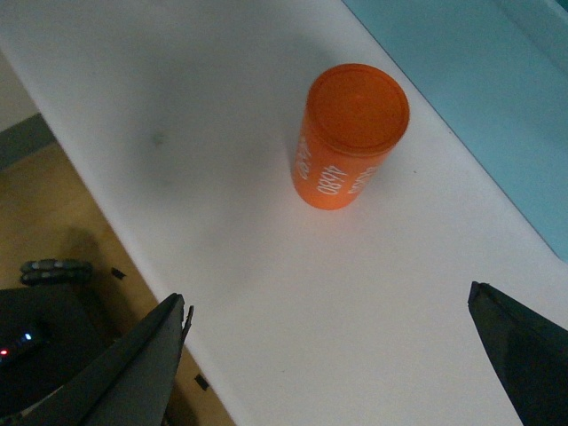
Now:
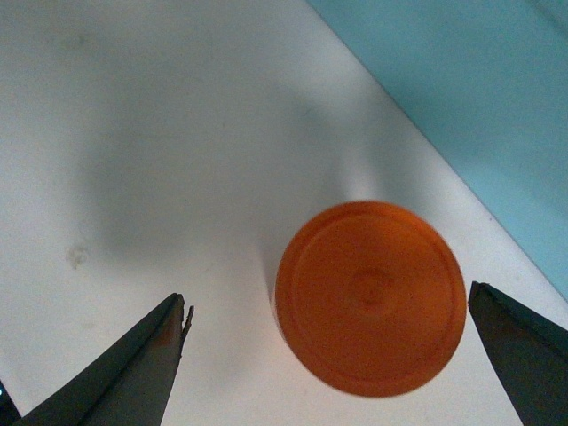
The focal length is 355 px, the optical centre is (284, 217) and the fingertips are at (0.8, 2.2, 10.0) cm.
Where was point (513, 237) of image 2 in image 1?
[463, 141]
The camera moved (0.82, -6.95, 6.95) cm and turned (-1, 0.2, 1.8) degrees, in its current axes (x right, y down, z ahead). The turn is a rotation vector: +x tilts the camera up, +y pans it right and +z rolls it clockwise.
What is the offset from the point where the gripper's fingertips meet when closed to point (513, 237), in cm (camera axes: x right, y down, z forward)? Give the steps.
Same point in image 1: (463, 141)
Lens distortion: small
Without the rotation = (463, 141) rotated by (1, -0.2, -1.8) degrees = (460, 129)
Parallax in y = 129 - 237 = -108 px
Pixels from centre = 129 - 217 = -88 px
Depth = (focal length * move down - pixels from centre * move ahead) / parallax = (355 * (-6.95) - (-88) * 6.95) / (-108) = (-2467.25 - (-611.6)) / (-108) = -1855.65 / (-108) = 17.2 cm
Right of the camera = (x - centre x) * depth / focal length = (513 - 284) * 17.2 / 355 = 11.1 cm
Down from the camera = (y - centre y) * depth / focal length = (237 - 217) * 17.2 / 355 = 1.0 cm
Offset = (right, down, depth) - fingertips = (11.1, 1.0, 17.2) - (0.8, 2.2, 10.0) = (10.3, -1.2, 7.2) cm
Would the fingertips close on that exact spot? no
